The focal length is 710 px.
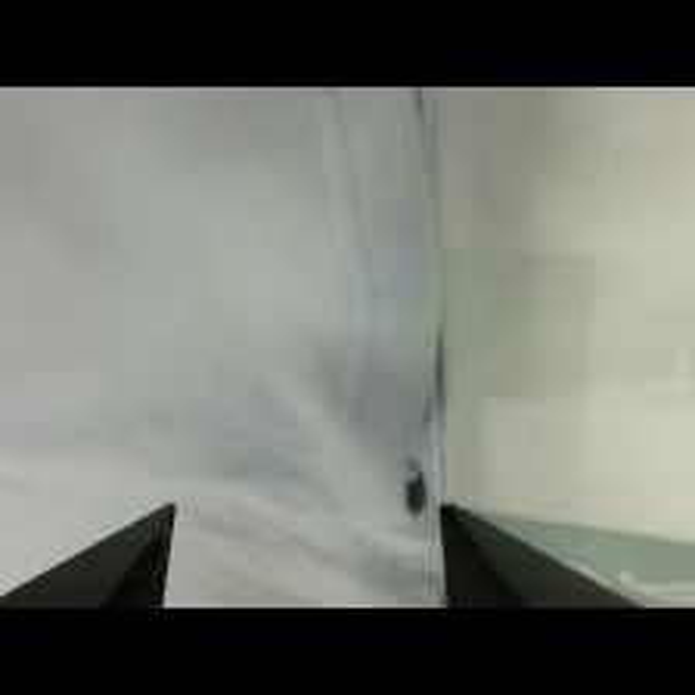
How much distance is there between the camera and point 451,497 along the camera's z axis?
215mm

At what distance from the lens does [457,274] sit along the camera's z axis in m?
0.17

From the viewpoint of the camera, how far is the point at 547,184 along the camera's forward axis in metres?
0.15

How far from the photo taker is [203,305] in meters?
0.20

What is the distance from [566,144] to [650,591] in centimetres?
13.6

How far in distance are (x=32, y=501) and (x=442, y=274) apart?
8.50 inches

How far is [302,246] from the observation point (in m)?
0.18

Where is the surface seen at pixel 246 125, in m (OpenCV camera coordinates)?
(-0.013, -0.061, 0.165)

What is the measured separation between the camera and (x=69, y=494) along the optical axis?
0.964 feet

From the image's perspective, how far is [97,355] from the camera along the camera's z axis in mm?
233

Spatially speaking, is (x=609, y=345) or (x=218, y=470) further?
(x=218, y=470)

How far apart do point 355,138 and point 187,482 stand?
0.15 meters

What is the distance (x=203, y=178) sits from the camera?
0.581 ft

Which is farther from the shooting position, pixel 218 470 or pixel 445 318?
pixel 218 470

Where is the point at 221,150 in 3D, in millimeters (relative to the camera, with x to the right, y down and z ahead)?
(-19, -57, 171)

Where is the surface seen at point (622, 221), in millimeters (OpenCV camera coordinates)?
(67, -34, 148)

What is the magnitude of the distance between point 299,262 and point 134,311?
0.196 feet

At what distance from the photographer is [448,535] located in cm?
18.7

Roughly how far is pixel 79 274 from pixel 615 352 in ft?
0.49

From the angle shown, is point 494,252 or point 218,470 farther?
point 218,470

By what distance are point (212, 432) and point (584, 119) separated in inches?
5.75
